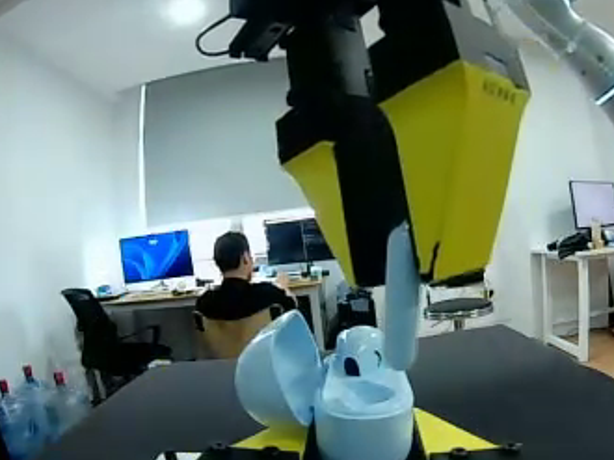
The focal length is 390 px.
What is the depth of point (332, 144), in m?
0.09
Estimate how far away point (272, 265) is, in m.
2.48
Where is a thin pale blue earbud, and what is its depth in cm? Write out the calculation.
Position in the image: (397, 298)
Edges: (397, 369), (407, 224)
Size in the image = √((407 - 397)² + (369 - 224)²) = 145 px
Real size ≈ 3.1 cm
Depth = focal length · real size / size in the image = 390 · 3.1 / 145 = 8.3 cm
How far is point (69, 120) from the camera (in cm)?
212.3
